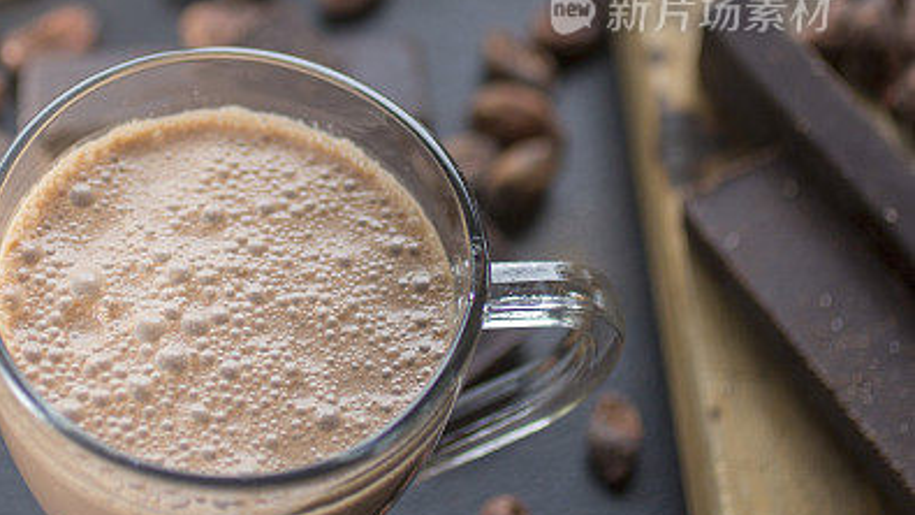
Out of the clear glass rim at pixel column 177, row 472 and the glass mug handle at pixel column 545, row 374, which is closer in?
the clear glass rim
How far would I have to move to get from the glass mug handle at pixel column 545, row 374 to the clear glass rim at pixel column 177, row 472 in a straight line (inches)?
~3.6 in
